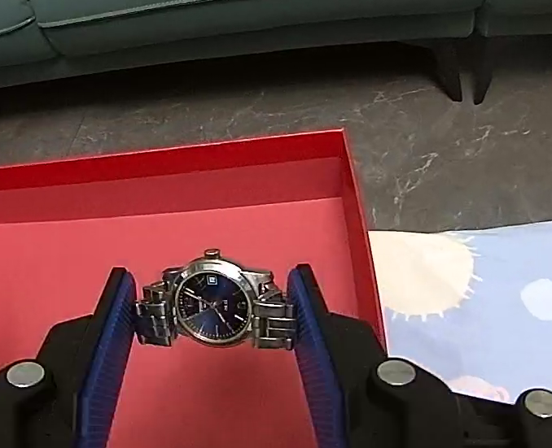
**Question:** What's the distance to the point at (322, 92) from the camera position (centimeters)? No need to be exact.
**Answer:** 92

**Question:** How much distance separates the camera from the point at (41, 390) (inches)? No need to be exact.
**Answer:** 3

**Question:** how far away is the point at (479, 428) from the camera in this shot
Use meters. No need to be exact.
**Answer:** 0.07

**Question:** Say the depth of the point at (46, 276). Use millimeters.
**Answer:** 255

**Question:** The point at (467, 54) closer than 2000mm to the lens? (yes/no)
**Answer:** yes

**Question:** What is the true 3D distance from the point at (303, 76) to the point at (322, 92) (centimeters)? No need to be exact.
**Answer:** 6

